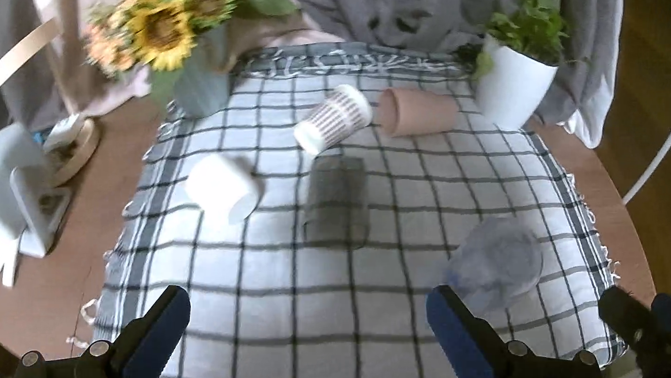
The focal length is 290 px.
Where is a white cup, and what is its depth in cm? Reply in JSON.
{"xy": [218, 184], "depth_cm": 30.3}
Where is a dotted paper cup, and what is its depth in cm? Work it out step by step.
Position in the image: (346, 110)
Edge pixels: (317, 105), (347, 136)
Size in pixels = √((347 - 317)² + (136 - 105)²) = 43 px
True size ≈ 5.9 cm
Depth = focal length · true size / size in pixels = 290 · 5.9 / 43 = 39.8 cm
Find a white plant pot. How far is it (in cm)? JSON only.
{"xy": [508, 95], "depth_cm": 37.1}
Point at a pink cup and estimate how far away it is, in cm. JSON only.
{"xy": [404, 112], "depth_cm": 36.2}
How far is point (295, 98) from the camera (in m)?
0.485
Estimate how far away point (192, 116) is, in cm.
47.0
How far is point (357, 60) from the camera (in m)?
0.517
